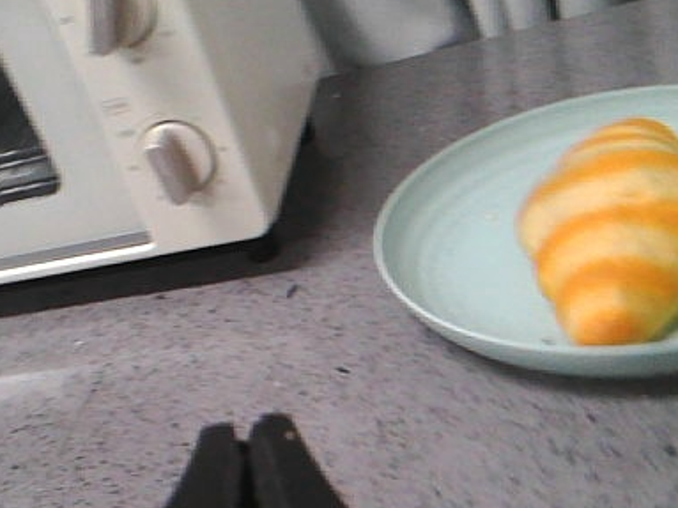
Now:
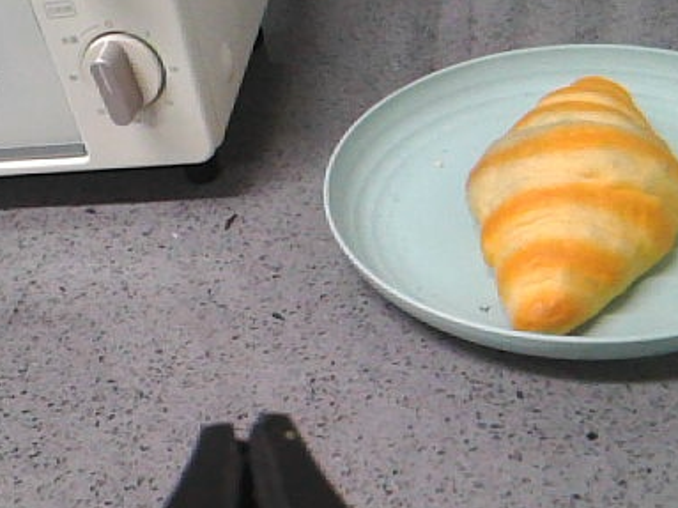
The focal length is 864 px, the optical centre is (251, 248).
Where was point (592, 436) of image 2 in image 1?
[670, 450]
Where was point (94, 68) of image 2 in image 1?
[150, 154]
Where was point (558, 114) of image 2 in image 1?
[595, 147]
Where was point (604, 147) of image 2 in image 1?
[643, 168]
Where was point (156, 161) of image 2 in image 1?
[217, 241]
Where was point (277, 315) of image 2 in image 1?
[341, 369]
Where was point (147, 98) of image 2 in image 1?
[201, 179]
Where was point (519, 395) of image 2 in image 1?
[591, 419]
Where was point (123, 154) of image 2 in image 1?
[184, 237]
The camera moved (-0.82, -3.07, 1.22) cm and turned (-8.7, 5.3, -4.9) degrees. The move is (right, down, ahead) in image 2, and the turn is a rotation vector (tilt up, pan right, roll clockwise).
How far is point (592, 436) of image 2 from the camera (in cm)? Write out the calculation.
In image 1: (670, 450)
Lens distortion: small
Corrected for the turn = (670, 450) rotated by (8.7, -5.3, 4.9) degrees = (554, 340)
Parallax in y = 340 - 436 = -96 px
Pixels from centre = 340 - 248 = 92 px
Depth = (focal length * move down - pixels from centre * move ahead) / parallax = (864 * (-3.07) - 92 * 1.22) / (-96) = (-2652.48 - 112.24) / (-96) = -2764.72 / (-96) = 28.8 cm
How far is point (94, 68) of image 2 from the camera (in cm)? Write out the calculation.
In image 1: (150, 154)
Lens distortion: small
Corrected for the turn = (150, 154) rotated by (8.7, -5.3, 4.9) degrees = (78, 3)
Parallax in y = 3 - 68 = -65 px
Pixels from centre = 3 - 248 = -245 px
Depth = (focal length * move down - pixels from centre * move ahead) / parallax = (864 * (-3.07) - (-245) * 1.22) / (-65) = (-2652.48 - (-298.9)) / (-65) = -2353.58 / (-65) = 36.2 cm
